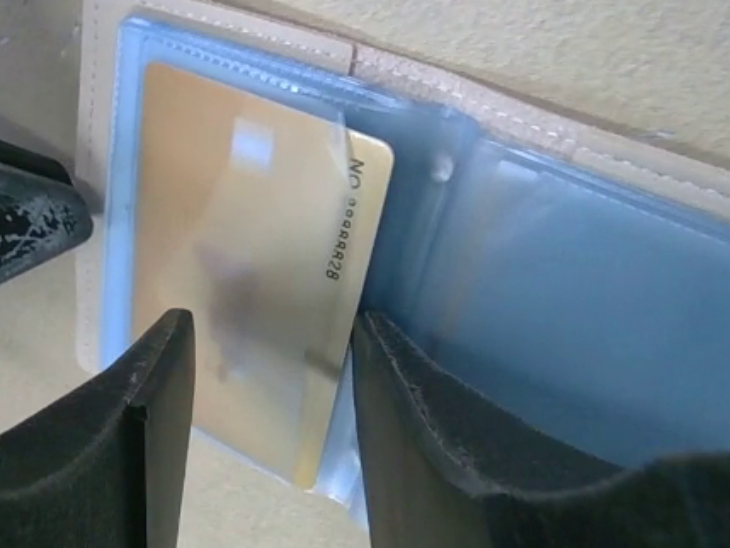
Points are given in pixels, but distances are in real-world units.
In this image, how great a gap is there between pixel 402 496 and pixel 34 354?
0.533ft

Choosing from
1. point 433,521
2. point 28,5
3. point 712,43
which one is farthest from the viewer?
point 28,5

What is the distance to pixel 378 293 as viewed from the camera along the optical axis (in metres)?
0.14

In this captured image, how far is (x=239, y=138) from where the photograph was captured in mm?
138

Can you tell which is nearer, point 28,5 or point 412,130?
point 412,130

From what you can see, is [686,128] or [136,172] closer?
[686,128]

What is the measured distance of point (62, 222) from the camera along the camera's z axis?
0.496 ft

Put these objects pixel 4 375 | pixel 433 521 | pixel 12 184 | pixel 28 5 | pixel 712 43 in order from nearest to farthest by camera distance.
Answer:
pixel 433 521 → pixel 712 43 → pixel 12 184 → pixel 28 5 → pixel 4 375

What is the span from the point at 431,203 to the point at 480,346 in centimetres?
2.8

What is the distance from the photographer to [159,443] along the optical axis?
0.319 feet

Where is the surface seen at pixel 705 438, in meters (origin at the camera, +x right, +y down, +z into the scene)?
(0.056, 0.027, 0.129)

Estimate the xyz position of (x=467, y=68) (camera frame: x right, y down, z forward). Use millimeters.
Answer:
(17, -35, 128)

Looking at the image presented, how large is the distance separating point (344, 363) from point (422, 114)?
0.05 meters

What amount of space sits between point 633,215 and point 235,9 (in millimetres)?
81

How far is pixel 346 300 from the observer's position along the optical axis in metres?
0.14

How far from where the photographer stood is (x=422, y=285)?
14.0cm

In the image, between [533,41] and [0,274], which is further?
[0,274]

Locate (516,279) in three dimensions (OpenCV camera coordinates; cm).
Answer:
(2.6, 0.1, 13.3)

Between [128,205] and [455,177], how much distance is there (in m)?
0.07

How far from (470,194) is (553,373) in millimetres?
35

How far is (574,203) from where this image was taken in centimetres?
12.6

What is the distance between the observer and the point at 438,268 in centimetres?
13.8

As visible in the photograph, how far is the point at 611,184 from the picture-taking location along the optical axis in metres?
0.12
